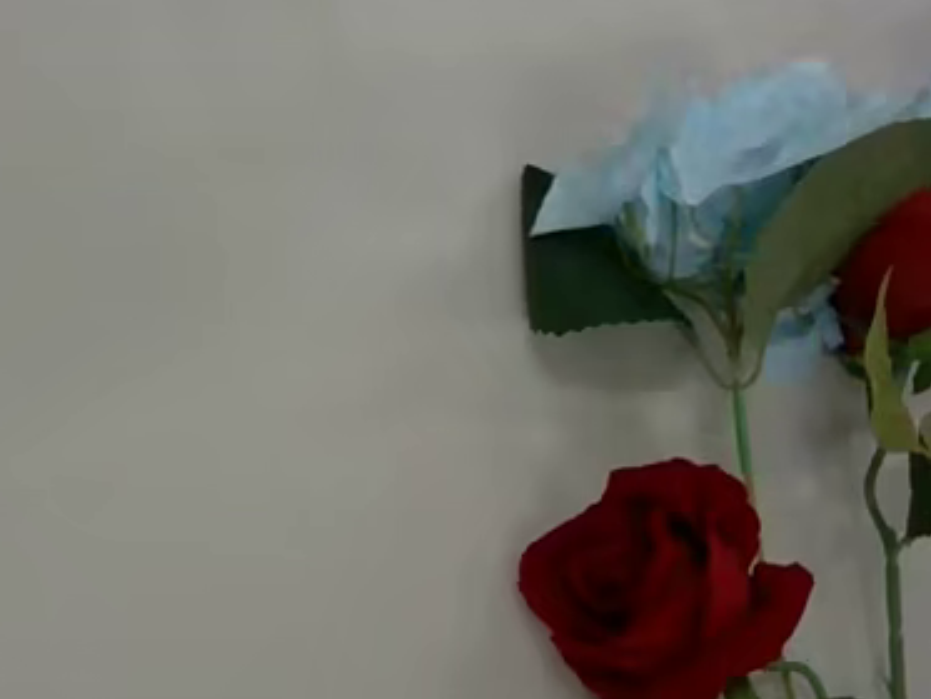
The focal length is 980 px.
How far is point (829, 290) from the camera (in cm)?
41.7
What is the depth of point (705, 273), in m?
0.37
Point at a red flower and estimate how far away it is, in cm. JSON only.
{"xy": [670, 587], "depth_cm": 30.9}
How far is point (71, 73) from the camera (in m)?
0.34
